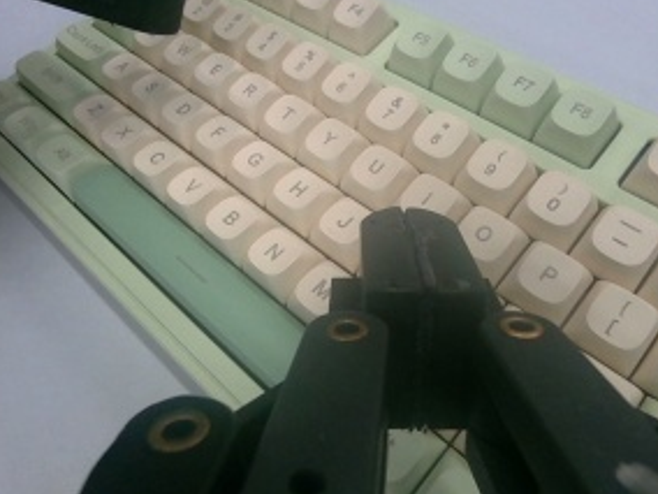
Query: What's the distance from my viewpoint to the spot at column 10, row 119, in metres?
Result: About 0.190 m
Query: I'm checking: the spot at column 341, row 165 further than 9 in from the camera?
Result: No
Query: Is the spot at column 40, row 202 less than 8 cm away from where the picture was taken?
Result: No
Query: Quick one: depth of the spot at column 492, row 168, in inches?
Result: About 5.3 in
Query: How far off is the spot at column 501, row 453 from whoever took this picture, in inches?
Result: About 2.6 in
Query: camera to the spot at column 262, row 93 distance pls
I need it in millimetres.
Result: About 170 mm
